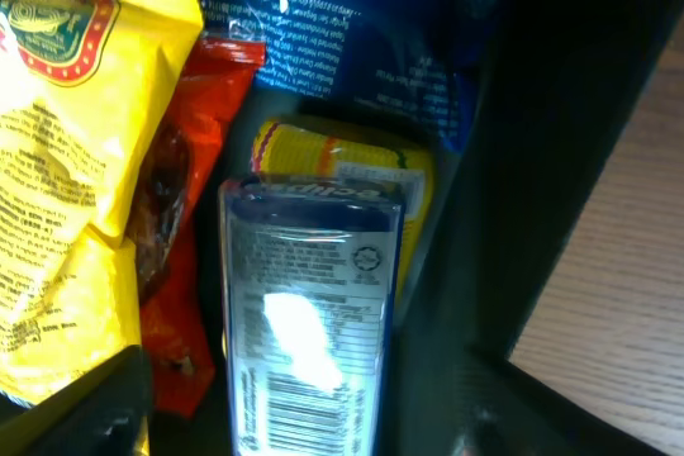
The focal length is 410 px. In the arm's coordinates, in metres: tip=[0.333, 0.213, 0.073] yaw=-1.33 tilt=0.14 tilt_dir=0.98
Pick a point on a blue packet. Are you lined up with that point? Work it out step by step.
Blue packet: pixel (379, 55)
Going straight down, the gripper lands at: (297, 371)
Gap right in the image ≈ 0.018 m
Gap up in the image ≈ 0.072 m
Image right, in the arm's axes = (cos(yaw), sin(yaw)) = (cos(-1.33), sin(-1.33)) = (0.238, -0.971)
Image up, in the arm's axes = (-sin(yaw), cos(yaw)) = (0.971, 0.238)
Move = gap right × image right + gap up × image up = 0.018 × (0.238, -0.971) + 0.072 × (0.971, 0.238) = (0.074, 0.000) m
Target = tip + move = (0.333, 0.213) + (0.074, 0.000) = (0.407, 0.213) m
Length of the move = √(0.074² + 0.000²) = 0.074 m
Lined up (within 0.02 m)? 0.074 ≥ 0.02, so no
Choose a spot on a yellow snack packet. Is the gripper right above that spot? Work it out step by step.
Yellow snack packet: pixel (38, 77)
Going straight down, the gripper lands at: (297, 371)
Gap right in the image ≈ -0.056 m
Gap up in the image ≈ 0.065 m
Image right, in the arm's axes = (cos(yaw), sin(yaw)) = (cos(-1.33), sin(-1.33)) = (0.238, -0.971)
Image up, in the arm's axes = (-sin(yaw), cos(yaw)) = (0.971, 0.238)
Move = gap right × image right + gap up × image up = -0.056 × (0.238, -0.971) + 0.065 × (0.971, 0.238) = (0.050, 0.070) m
Target = tip + move = (0.333, 0.213) + (0.050, 0.070) = (0.383, 0.283) m
Length of the move = √(0.050² + 0.070²) = 0.086 m
Lined up (within 0.02 m)? 0.086 ≥ 0.02, so no
